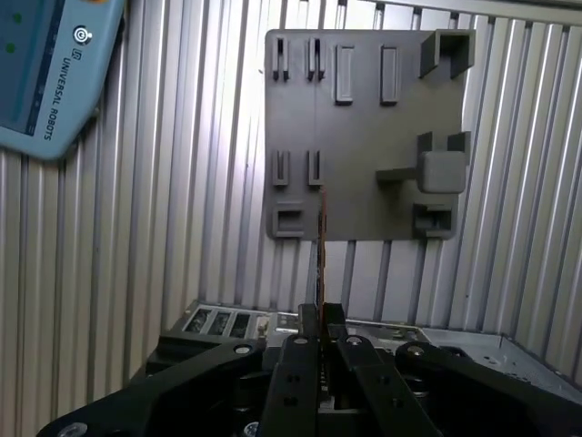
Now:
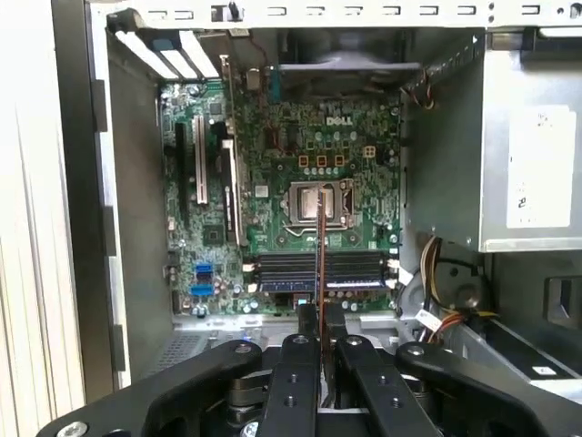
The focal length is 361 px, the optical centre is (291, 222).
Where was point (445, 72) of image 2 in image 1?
hidden
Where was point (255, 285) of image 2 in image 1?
out of view
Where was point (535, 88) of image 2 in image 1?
out of view
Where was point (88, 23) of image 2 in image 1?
hidden
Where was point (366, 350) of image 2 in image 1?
on the gripper
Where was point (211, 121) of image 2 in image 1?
hidden
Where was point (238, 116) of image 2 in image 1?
hidden
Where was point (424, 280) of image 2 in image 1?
out of view
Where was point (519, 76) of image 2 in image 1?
out of view
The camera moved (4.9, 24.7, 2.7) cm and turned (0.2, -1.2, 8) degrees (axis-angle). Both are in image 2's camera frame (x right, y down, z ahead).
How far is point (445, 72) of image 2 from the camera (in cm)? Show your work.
Same point in image 1: hidden, so can't triangulate
Estimated depth ≈ 27.9 cm
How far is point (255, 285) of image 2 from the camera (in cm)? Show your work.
Same point in image 1: out of view, so can't triangulate
Estimated depth ≈ 36.8 cm
